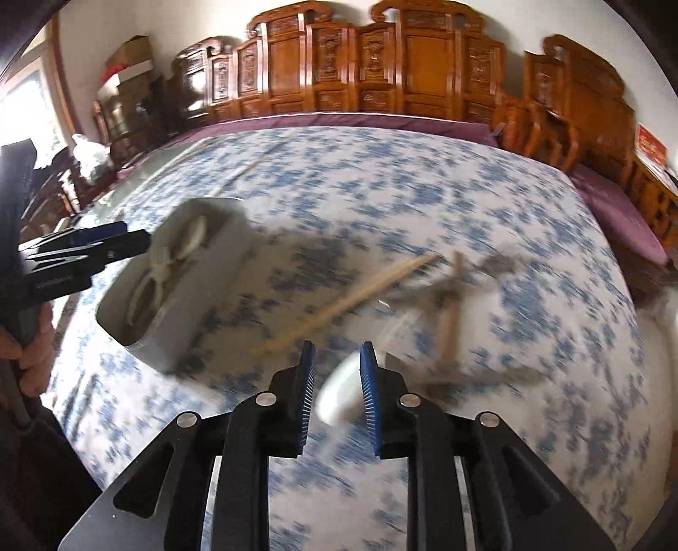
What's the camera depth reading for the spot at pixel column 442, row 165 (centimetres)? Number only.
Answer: 40.4
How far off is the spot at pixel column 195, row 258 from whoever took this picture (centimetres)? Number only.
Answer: 28.9
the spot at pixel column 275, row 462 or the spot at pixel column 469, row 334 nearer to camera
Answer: spot at pixel column 275, row 462
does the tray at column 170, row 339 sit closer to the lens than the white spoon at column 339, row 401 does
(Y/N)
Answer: N
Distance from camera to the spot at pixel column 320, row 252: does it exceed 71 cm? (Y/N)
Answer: N
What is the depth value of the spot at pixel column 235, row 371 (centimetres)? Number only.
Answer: 20.9
